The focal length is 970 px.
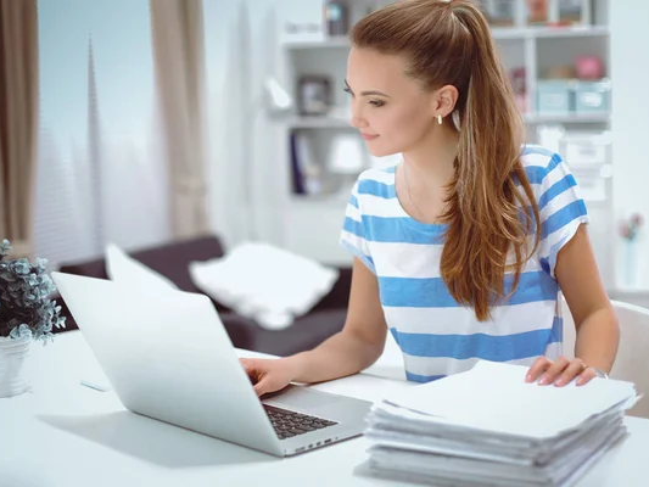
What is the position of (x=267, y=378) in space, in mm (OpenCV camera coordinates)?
(-89, 210, 1516)

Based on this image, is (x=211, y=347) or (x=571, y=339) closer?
(x=211, y=347)

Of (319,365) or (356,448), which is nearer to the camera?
(356,448)

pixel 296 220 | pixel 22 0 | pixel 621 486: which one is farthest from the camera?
pixel 296 220

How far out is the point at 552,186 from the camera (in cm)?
166

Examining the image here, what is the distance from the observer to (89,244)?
14.1ft

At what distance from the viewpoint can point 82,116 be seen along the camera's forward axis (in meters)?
4.04

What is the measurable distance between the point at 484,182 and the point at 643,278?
3.34 meters

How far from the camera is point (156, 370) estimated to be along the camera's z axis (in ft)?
4.42

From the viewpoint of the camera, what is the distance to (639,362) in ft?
5.60

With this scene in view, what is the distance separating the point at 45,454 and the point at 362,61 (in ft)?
2.63

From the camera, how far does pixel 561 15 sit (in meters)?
5.04

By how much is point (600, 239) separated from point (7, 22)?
2994mm

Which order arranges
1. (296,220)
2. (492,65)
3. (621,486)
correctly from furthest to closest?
(296,220) > (492,65) > (621,486)

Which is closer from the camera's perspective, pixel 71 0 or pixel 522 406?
pixel 522 406

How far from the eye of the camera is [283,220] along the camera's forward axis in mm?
5427

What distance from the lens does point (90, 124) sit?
4.23 meters

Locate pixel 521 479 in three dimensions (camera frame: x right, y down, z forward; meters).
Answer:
(0.21, 0.26, 1.06)

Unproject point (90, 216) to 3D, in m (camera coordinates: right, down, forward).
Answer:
(-1.03, -0.12, 4.30)

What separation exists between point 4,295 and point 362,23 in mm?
745

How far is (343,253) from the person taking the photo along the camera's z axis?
531 centimetres

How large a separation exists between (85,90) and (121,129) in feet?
2.07

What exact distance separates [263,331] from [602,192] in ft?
6.61
